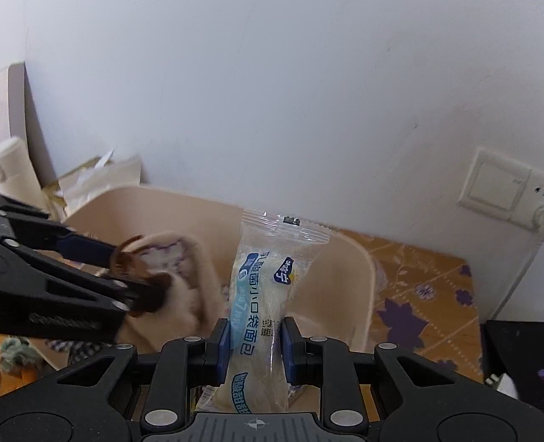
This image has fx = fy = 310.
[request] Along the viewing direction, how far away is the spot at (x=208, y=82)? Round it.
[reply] approx. 0.38m
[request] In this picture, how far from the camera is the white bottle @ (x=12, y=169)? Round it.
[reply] approx. 0.32m
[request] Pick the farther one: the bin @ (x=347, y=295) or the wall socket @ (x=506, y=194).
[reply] the wall socket
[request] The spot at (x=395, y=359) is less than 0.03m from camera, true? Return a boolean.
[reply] false
